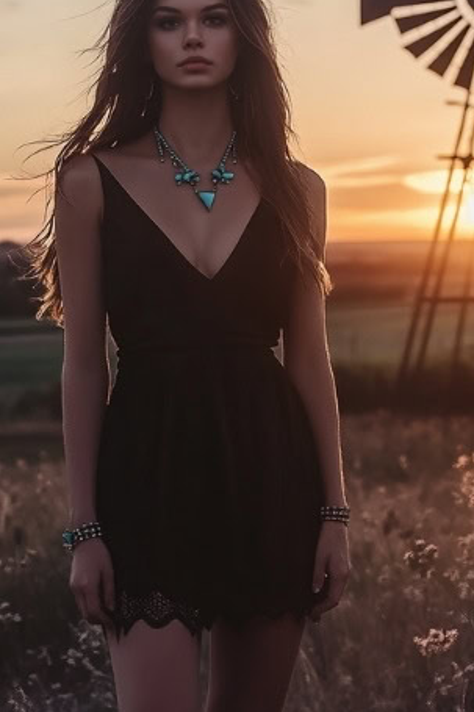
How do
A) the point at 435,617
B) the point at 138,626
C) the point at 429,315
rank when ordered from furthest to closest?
the point at 429,315, the point at 435,617, the point at 138,626

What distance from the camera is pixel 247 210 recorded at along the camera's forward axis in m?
3.59

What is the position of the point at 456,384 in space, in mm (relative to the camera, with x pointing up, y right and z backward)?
(-286, 2222, -17127)

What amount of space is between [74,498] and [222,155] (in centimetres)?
82

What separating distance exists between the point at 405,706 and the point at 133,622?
2.36 metres

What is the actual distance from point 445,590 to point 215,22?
3.14 meters

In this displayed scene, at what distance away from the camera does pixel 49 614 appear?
21.6 feet

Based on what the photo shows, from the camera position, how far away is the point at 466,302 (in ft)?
54.0

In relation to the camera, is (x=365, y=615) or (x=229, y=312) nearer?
(x=229, y=312)

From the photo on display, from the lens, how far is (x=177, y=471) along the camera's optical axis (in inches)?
134

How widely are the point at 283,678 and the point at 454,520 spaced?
429cm

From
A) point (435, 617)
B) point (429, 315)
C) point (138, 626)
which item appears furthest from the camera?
point (429, 315)

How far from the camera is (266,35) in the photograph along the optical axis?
3.70 metres

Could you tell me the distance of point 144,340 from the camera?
3.49 meters

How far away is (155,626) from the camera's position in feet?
10.7

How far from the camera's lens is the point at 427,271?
1658cm

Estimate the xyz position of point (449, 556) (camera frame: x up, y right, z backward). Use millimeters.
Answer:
(-819, 871, -6877)

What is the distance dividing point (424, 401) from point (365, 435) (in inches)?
152

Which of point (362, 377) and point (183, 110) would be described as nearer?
point (183, 110)

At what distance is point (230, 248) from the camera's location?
3.53m

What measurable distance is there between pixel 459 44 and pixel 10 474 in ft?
25.9

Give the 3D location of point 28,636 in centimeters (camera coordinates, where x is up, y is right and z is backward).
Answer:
(-110, -81, -655)

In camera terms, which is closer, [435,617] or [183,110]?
[183,110]
